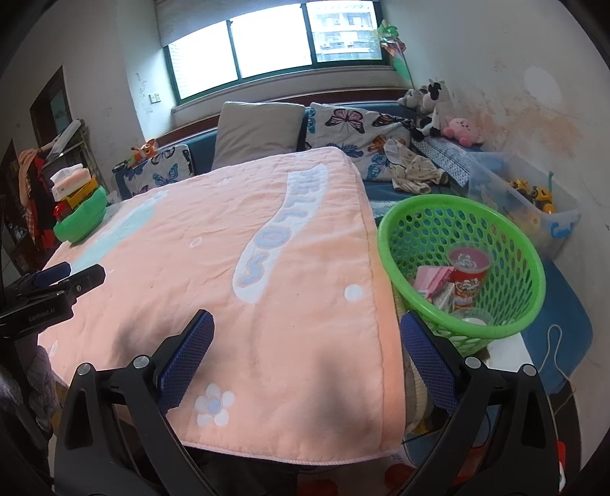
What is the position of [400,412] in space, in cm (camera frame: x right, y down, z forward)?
(7.6, 13.5, 14.4)

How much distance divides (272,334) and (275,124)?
1.209 meters

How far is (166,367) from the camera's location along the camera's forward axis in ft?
0.207

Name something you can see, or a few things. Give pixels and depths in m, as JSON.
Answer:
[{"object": "green basket", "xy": [385, 244], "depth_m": 0.276}]

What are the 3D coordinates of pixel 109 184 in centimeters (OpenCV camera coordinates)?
(-171.9, -53.5, 145.7)

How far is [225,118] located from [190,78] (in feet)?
3.870

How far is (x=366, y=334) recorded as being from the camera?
0.206 meters

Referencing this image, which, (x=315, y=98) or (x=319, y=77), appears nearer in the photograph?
(x=315, y=98)

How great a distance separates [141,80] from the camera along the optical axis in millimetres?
1156

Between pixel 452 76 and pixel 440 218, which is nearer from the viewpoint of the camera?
pixel 440 218

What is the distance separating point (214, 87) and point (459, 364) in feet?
7.951

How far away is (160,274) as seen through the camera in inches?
12.83

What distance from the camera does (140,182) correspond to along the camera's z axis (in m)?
1.257

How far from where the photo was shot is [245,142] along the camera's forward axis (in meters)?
1.176

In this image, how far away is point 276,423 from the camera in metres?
0.153

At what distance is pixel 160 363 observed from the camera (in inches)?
2.54

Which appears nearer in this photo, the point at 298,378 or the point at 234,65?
the point at 298,378
